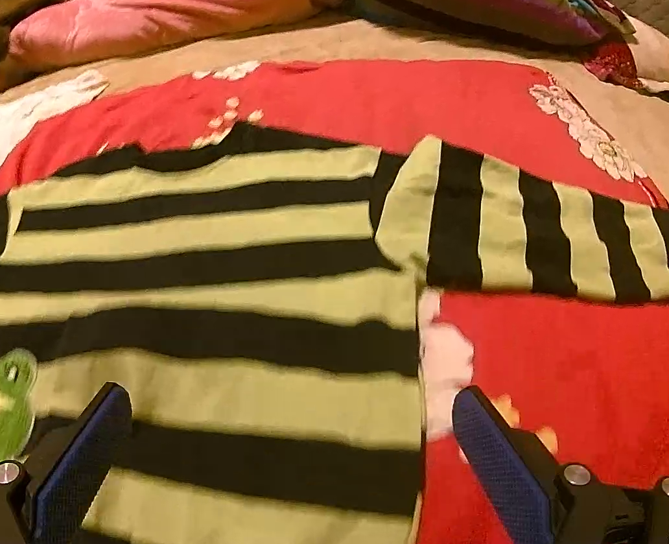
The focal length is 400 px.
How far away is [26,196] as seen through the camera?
1.188ft

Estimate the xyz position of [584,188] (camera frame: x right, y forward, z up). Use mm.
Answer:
(276, 367, 91)

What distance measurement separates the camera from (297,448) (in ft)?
0.67

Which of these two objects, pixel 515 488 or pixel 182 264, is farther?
pixel 182 264

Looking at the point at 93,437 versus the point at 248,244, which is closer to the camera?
the point at 93,437

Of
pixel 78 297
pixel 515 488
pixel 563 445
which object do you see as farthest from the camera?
pixel 78 297

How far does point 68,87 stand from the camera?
2.027ft

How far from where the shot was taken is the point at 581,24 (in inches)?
23.03

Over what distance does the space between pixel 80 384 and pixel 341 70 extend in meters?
0.51

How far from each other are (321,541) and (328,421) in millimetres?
69

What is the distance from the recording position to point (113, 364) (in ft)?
0.76

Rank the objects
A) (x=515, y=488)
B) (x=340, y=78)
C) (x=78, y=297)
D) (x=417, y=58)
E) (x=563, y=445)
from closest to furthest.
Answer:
(x=515, y=488)
(x=563, y=445)
(x=78, y=297)
(x=340, y=78)
(x=417, y=58)

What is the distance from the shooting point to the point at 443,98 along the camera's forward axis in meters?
0.47

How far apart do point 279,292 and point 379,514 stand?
163mm

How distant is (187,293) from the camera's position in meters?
0.28

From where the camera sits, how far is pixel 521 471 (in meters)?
0.07

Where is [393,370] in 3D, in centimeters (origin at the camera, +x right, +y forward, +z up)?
(3.6, 23.4, -5.9)

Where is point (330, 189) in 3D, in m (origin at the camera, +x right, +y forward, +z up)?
(-0.003, 0.358, 0.075)

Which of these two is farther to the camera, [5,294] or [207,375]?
[5,294]

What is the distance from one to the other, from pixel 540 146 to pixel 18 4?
125.6 cm

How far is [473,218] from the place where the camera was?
1.060 ft

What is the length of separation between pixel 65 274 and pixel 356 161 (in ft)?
0.98

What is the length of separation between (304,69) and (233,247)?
1.113ft
